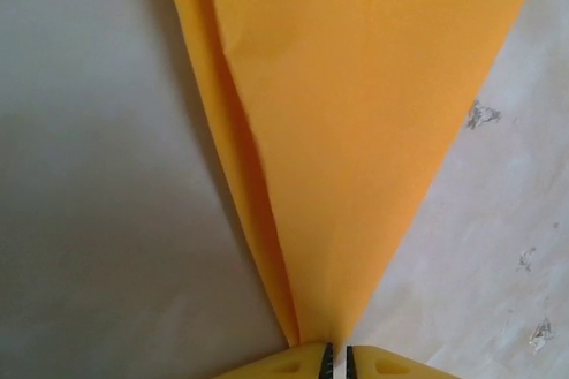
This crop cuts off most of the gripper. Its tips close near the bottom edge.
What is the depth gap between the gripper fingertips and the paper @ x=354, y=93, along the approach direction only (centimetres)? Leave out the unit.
1.0
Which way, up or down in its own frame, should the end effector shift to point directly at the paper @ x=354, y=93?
up
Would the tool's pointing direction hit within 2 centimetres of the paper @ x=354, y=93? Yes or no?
No
